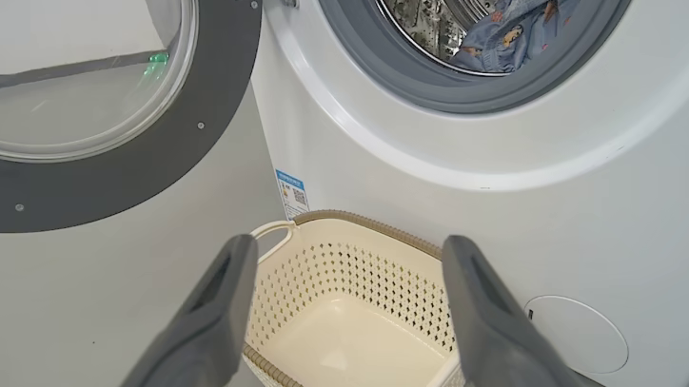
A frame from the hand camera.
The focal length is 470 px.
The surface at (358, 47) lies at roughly 19.9in from the camera.
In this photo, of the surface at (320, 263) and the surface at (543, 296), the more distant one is the surface at (320, 263).
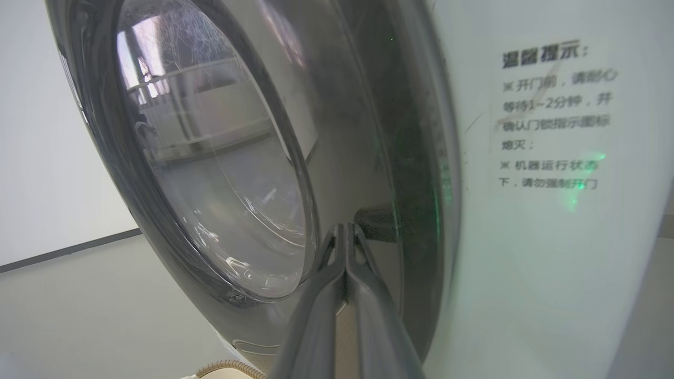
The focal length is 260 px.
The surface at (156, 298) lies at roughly 32.8in from the camera.
